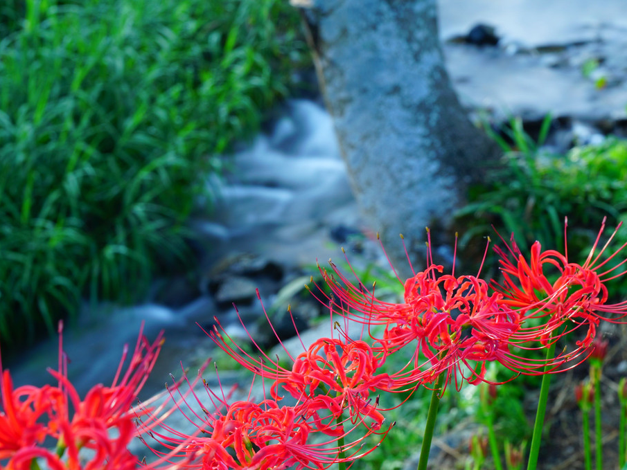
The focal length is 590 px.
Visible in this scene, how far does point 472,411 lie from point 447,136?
4.62 ft

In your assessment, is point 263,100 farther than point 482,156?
Yes

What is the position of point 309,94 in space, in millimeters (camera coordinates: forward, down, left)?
(6691, -1601, 48)

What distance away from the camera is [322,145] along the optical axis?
6278 mm

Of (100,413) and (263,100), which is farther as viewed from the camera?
(263,100)

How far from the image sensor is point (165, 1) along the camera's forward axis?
5.87 meters

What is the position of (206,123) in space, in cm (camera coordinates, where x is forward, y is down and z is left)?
(534, -102, 98)

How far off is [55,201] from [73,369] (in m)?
1.22

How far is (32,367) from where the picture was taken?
403cm

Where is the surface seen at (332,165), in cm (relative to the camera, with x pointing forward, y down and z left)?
(610, -72, -20)

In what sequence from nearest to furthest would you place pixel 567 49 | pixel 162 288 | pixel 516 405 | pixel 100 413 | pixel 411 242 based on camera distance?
pixel 100 413, pixel 516 405, pixel 411 242, pixel 162 288, pixel 567 49

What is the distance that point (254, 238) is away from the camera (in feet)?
17.6

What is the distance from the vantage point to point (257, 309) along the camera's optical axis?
454cm

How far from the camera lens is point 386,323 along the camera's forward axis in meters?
0.79

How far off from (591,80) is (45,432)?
6626mm

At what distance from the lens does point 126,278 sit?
4.45m

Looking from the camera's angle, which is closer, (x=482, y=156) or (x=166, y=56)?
(x=482, y=156)

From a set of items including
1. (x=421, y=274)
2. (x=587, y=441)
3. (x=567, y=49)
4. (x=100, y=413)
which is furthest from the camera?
(x=567, y=49)

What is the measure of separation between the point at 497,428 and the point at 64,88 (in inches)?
166

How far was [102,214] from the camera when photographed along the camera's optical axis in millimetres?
4404

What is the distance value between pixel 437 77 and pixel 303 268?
214cm

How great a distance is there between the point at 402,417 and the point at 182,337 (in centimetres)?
238

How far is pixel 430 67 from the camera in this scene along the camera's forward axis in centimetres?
298
